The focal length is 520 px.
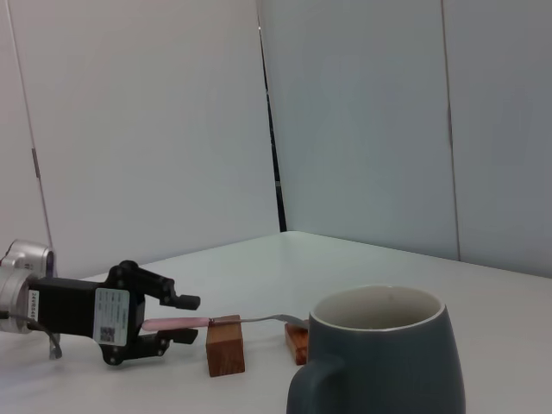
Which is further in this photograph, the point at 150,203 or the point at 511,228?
the point at 150,203

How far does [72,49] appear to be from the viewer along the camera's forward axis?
2.666ft

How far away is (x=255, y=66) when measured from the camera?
970 millimetres

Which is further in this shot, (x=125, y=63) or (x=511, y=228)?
(x=125, y=63)

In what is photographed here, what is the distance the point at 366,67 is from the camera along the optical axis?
0.78m

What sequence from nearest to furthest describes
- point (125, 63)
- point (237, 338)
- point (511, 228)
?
point (237, 338) → point (511, 228) → point (125, 63)

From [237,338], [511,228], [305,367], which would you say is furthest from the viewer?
[511,228]

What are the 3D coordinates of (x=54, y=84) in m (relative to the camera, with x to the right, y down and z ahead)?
(-0.347, -0.189, 0.806)

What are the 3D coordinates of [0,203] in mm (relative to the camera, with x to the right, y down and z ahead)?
(-419, -6, 786)

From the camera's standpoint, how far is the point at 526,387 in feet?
1.22

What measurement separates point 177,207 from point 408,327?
0.70 meters

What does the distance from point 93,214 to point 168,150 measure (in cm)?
16.3

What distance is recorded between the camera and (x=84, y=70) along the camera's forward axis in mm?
824

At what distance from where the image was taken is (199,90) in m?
0.92

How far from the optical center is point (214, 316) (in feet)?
1.93

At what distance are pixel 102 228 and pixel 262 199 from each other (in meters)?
0.30

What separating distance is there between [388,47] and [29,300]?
0.55m

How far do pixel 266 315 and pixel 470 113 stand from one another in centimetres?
34.8

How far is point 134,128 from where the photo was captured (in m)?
0.87

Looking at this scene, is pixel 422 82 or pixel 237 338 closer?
pixel 237 338

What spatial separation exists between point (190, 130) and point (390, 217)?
1.244ft

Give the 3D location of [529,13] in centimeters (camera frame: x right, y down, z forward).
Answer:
(26.2, -20.6, 55.7)

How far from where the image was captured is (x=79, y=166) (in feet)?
2.74
